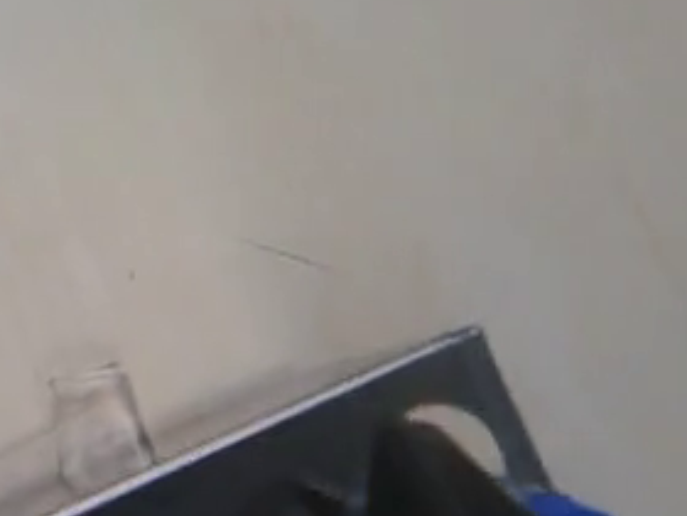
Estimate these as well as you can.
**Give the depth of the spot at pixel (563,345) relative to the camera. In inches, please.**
11.8 inches

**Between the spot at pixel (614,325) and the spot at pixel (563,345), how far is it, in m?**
0.015 meters

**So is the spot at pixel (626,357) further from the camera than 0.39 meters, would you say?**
No

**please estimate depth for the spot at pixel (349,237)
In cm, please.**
28.6 centimeters

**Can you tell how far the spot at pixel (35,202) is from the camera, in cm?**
26.2 centimeters

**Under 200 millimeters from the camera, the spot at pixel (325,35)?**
No

